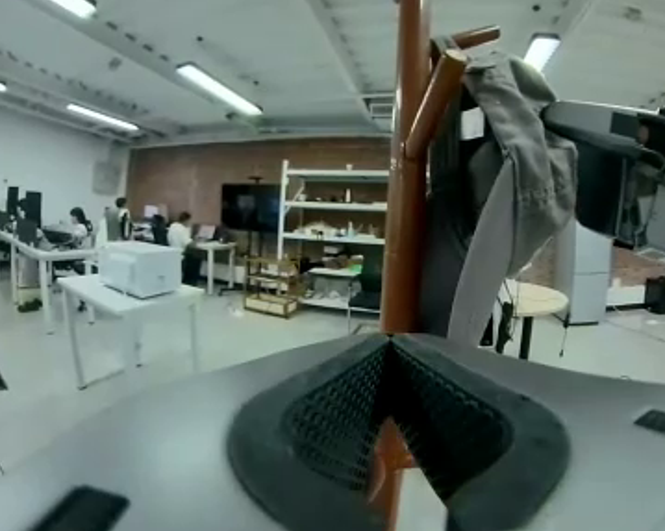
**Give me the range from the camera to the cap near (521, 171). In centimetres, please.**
12.7 cm

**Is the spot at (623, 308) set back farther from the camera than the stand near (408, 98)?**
yes

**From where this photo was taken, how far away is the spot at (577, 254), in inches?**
101.2 in

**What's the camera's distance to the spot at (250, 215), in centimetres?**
404.5 cm

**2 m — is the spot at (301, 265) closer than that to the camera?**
no

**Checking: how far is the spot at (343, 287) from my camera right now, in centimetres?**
359.8 cm

